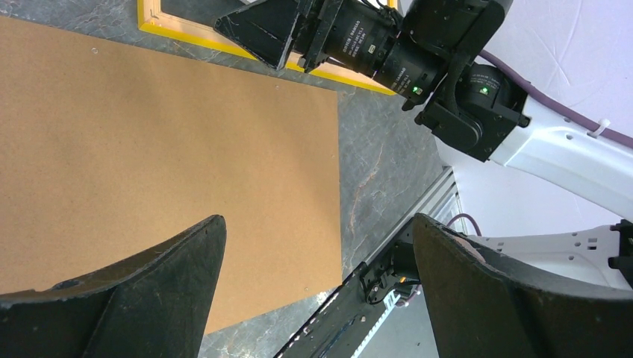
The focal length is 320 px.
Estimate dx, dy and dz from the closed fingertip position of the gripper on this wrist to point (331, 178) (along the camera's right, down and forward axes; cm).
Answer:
(1.6, -2.1, 34.6)

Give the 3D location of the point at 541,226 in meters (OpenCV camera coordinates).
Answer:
(0.495, 0.104, 0.720)

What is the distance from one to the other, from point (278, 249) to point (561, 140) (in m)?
0.328

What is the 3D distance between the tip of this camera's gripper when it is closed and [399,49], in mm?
203

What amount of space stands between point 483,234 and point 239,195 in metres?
0.688

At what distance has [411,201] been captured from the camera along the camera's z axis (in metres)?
0.666

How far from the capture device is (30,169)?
0.842ft

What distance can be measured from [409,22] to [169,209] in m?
0.287

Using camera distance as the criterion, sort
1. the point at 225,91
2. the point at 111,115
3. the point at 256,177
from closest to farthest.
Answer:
the point at 111,115 → the point at 225,91 → the point at 256,177

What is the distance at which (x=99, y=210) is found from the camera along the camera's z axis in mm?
289

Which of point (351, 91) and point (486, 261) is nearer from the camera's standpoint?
point (486, 261)

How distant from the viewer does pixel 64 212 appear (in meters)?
0.271

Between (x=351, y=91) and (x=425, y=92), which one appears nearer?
(x=425, y=92)

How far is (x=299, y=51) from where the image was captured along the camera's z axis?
0.294m

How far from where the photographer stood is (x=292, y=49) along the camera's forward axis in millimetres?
289

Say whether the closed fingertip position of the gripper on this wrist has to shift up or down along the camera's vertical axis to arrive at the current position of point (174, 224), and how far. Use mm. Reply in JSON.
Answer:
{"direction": "down", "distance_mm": 28}

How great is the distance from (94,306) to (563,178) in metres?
0.351

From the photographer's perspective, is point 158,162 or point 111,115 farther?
point 158,162

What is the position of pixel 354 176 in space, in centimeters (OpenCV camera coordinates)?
(5.4, -0.6, 53.8)

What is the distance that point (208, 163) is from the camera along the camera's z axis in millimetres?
360

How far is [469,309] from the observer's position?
9.1 centimetres

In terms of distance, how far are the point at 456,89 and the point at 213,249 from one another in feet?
0.821

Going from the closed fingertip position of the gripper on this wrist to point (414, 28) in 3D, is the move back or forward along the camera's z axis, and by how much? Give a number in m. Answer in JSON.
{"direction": "forward", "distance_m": 0.112}

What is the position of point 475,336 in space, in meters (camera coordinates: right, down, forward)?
(0.042, 0.043, 0.088)

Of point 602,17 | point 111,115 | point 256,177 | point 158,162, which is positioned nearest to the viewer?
point 111,115

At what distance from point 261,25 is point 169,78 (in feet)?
0.386

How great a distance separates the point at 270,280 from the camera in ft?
1.369
